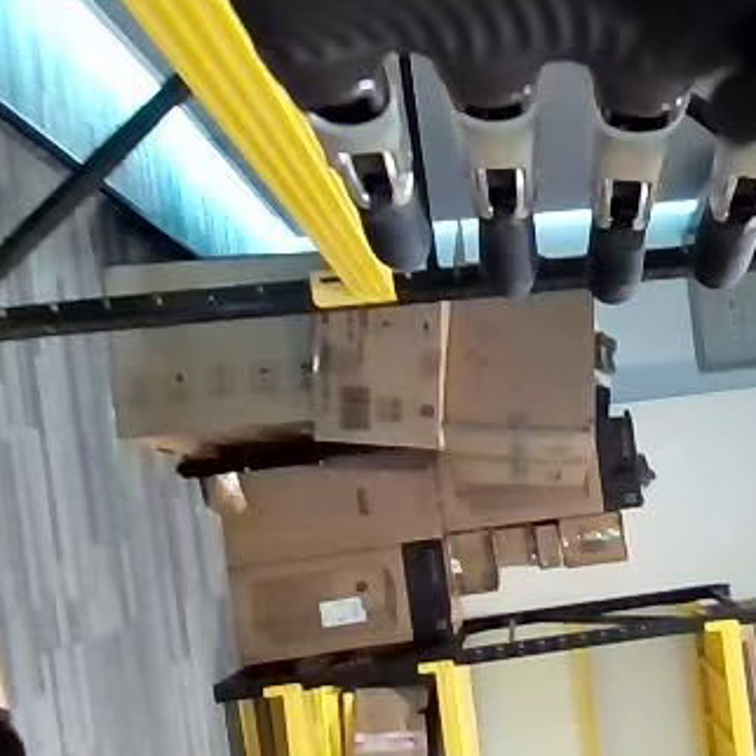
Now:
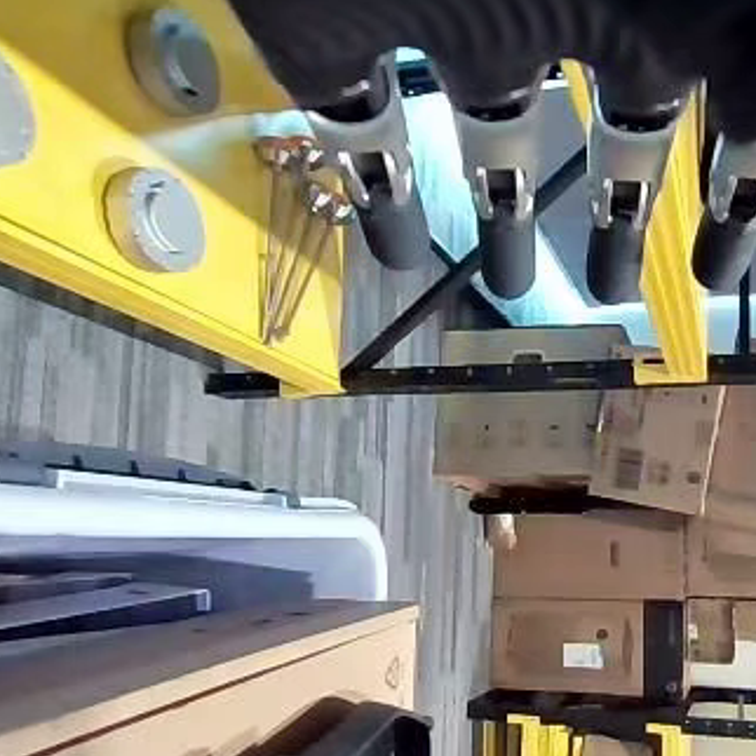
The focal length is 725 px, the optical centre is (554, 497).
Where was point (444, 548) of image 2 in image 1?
[151, 522]
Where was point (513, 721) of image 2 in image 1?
[271, 695]
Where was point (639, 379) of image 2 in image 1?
[321, 301]
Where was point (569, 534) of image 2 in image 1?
[308, 487]
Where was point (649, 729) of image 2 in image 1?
[421, 670]
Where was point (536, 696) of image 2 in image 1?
[298, 663]
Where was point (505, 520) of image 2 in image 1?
[229, 480]
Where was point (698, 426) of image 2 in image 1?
[424, 356]
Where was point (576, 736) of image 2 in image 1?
[346, 693]
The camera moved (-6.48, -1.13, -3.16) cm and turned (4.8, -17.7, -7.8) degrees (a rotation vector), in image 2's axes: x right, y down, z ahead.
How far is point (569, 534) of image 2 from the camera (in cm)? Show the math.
In image 1: (308, 487)
Lens distortion: small
Without the rotation = (308, 487) rotated by (-4.8, 17.7, 7.8) degrees = (540, 530)
Shift in x = 540 − 569 = -29 px
Pixels from centre = 540 − 554 = -14 px
Depth = (focal length × move right − pixels from centre × move ahead) ÷ shift = (725 × (-6.48) − (-14) × (-3.16)) ÷ (-29) = (-4698 − 44.24) ÷ (-29) = -4742.24 ÷ (-29) = 163.5 cm
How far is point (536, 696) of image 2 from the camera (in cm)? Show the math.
In image 1: (298, 663)
Lens distortion: small
Without the rotation = (298, 663) rotated by (-4.8, 17.7, 7.8) degrees = (506, 696)
Shift in x = 506 − 536 = -30 px
Pixels from centre = 506 − 554 = -48 px
Depth = (focal length × move right − pixels from centre × move ahead) ÷ shift = (725 × (-6.48) − (-48) × (-3.16)) ÷ (-30) = (-4698 − 151.68) ÷ (-30) = -4849.68 ÷ (-30) = 161.7 cm
